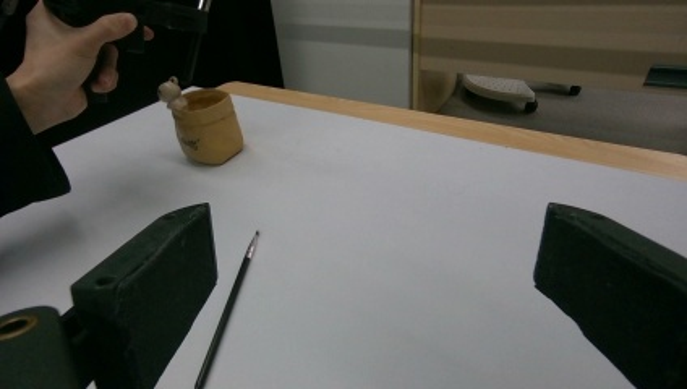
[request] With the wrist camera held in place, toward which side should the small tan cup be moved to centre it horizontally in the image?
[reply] right
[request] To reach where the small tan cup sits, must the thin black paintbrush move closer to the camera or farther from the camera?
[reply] farther
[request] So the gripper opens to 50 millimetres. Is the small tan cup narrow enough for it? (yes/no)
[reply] no
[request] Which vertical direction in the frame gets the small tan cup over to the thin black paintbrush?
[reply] down
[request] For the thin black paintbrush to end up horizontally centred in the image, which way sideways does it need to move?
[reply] right
